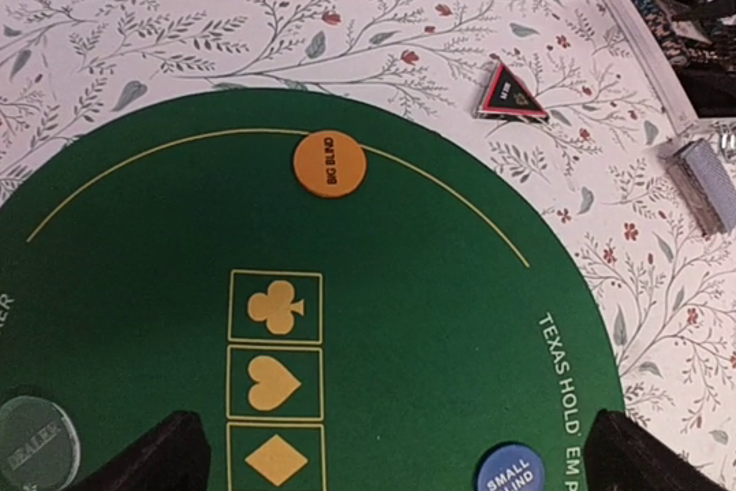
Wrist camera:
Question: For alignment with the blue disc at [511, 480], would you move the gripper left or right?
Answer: right

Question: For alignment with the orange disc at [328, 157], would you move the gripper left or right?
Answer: left

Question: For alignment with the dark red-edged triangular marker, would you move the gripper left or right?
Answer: right

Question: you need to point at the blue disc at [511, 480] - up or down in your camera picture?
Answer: down

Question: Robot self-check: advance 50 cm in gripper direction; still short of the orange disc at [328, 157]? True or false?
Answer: false

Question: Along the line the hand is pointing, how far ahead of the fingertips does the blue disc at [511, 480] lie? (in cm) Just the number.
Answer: 9

